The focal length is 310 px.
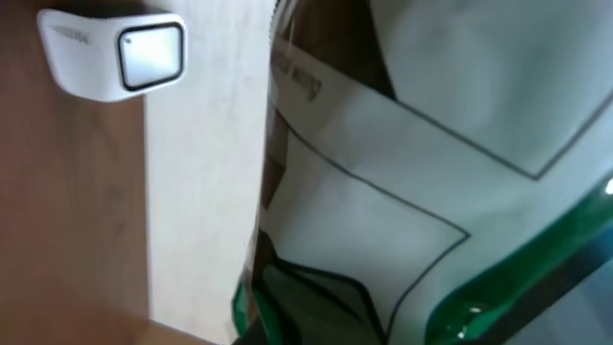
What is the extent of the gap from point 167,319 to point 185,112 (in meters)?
0.65

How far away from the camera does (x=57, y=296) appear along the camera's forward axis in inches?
18.33

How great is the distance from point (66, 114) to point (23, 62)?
79mm

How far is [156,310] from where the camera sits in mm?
842

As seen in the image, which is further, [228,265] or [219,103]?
[228,265]

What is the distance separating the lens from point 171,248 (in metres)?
0.69

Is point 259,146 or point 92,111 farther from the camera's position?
point 259,146

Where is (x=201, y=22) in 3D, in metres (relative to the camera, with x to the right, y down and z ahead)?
(-0.137, -0.199, 0.414)

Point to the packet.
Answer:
(412, 182)

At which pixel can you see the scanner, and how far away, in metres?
[120, 52], 0.316 metres

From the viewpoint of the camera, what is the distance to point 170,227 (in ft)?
2.12

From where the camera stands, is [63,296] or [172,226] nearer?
[63,296]

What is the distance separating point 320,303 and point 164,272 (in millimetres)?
777

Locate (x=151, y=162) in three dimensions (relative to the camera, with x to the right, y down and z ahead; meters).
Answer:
(-0.276, -0.016, 0.563)

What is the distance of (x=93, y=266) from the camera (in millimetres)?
526

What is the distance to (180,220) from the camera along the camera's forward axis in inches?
24.75

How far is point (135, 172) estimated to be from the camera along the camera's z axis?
55.0 centimetres

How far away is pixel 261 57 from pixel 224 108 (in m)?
0.10

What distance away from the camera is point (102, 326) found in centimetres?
63.8
